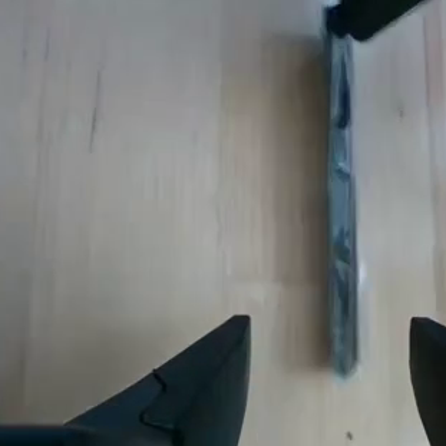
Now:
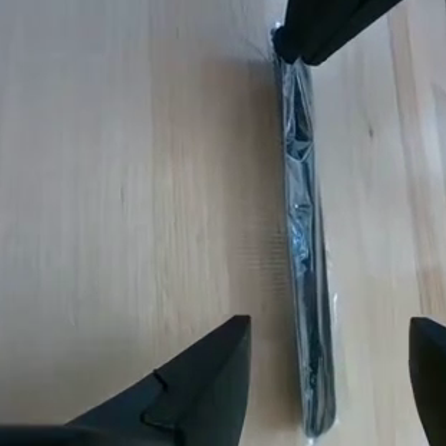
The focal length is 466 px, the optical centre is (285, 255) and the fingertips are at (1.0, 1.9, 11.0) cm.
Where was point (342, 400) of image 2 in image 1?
[365, 353]
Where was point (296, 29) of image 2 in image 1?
[350, 6]
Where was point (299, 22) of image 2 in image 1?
out of view
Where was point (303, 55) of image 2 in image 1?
[352, 30]
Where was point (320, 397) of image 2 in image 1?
[348, 349]
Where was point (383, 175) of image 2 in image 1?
[410, 156]
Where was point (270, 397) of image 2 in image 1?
[304, 344]
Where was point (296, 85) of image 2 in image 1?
[342, 58]
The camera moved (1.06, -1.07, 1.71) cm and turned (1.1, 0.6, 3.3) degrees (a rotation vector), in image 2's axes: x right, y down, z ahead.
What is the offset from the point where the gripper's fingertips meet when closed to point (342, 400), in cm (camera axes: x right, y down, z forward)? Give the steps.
Match in image 1: (365, 353)
Lens distortion: small
With the camera's turn undone = (365, 353) rotated by (-1.1, -0.6, -3.3) degrees = (366, 358)
Shift in y = 358 − 400 = -42 px
Pixels from centre = 358 − 255 = 103 px
Depth = (focal length × move down − pixels from centre × move ahead) / shift = (466 × (-1.07) − 103 × 1.71) / (-42) = (-498.62 − 176.13) / (-42) = -674.75 / (-42) = 16.1 cm
Right of the camera = (x − centre x) × depth / focal length = (342 − 285) × 16.1 / 466 = 2.0 cm
Down from the camera = (y − centre y) × depth / focal length = (400 − 255) × 16.1 / 466 = 5.0 cm
Offset = (right, down, depth) − fingertips = (2.0, 5.0, 16.1) − (1.0, 1.9, 11.0) = (1.0, 3.1, 5.1) cm
Would the fingertips close on that exact spot? no
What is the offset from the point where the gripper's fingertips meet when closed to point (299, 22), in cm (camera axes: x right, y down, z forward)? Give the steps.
Match in image 1: out of view, so can't triangulate
Depth ≈ 14.4 cm
Right of the camera = (x − centre x) × depth / focal length = (299 − 285) × 14.4 / 466 = 0.4 cm
Down from the camera = (y − centre y) × depth / focal length = (22 − 255) × 14.4 / 466 = -7.2 cm
Offset = (right, down, depth) − fingertips = (0.4, -7.2, 14.4) − (1.0, 1.9, 11.0) = (-0.6, -9.1, 3.4) cm
Would the fingertips close on that exact spot? no
